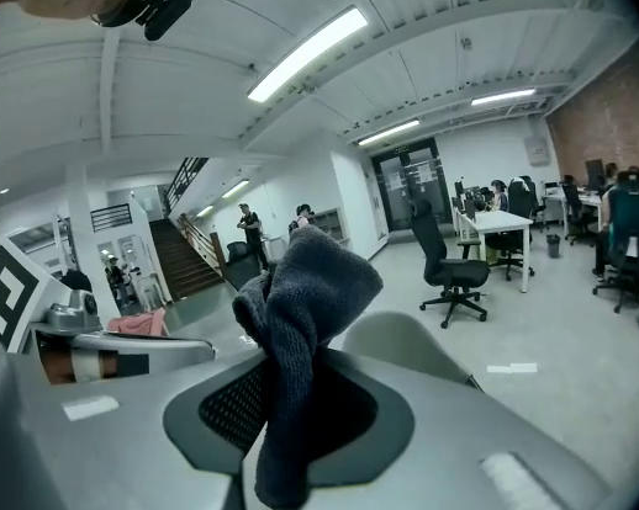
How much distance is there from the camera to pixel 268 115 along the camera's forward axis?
2230mm

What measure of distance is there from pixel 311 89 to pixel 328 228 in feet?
7.925

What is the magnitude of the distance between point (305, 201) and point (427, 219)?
2.642 meters

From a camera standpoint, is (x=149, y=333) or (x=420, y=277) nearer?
(x=149, y=333)

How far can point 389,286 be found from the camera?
2684 mm

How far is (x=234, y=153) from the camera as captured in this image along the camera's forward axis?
2.680 m

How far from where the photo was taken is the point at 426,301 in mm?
2036

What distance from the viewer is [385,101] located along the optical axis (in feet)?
8.628

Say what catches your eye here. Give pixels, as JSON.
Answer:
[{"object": "cloth", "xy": [305, 318]}]

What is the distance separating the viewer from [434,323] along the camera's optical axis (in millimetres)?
1618

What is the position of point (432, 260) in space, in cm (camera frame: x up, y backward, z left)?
(-5.0, -166.5, -107.1)

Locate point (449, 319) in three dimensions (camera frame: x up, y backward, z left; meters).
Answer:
(-0.612, -1.601, -1.272)

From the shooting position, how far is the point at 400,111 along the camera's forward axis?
295.2cm

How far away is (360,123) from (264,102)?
7.089 feet

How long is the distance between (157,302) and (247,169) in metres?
3.830

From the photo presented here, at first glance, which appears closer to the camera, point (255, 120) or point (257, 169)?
point (255, 120)

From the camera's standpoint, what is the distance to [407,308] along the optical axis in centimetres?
199.9

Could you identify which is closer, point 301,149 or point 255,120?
point 255,120
